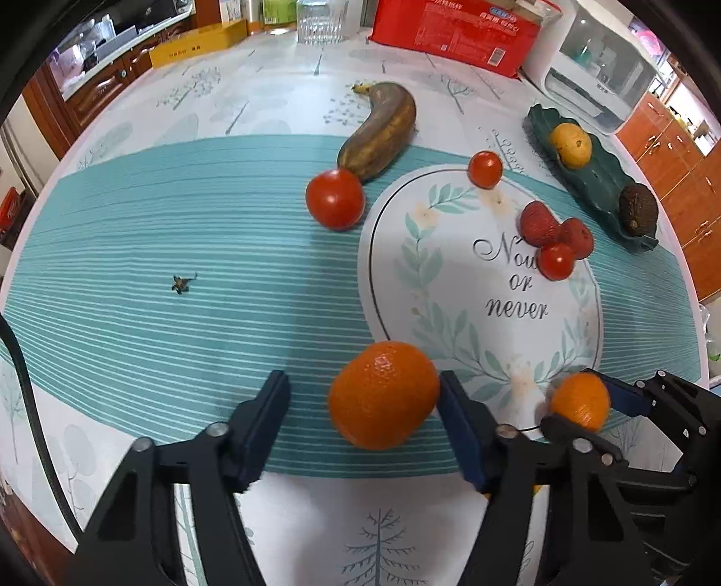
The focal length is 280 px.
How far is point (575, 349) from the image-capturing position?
0.151 meters

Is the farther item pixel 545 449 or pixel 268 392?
pixel 268 392

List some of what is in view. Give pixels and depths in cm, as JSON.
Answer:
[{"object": "orange mandarin", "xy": [383, 395], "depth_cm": 8.9}]

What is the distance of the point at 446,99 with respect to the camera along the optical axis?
242mm

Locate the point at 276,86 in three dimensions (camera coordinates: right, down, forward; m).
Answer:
(-0.089, -0.237, 0.221)

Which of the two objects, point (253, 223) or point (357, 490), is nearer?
point (357, 490)

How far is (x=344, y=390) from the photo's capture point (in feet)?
0.307

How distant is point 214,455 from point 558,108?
2.160ft

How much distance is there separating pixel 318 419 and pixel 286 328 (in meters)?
0.048

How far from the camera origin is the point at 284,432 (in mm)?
119

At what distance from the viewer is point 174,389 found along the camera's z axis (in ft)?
0.387

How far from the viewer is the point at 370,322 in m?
0.142

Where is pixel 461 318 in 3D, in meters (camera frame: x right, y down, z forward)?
(0.058, 0.007, 0.148)

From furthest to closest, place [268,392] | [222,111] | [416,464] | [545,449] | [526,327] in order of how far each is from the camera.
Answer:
[222,111], [526,327], [416,464], [268,392], [545,449]

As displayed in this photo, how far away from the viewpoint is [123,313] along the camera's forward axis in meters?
0.126

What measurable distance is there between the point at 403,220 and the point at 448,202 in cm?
4.2

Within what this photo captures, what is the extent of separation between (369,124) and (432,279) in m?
0.115

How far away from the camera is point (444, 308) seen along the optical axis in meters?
0.149
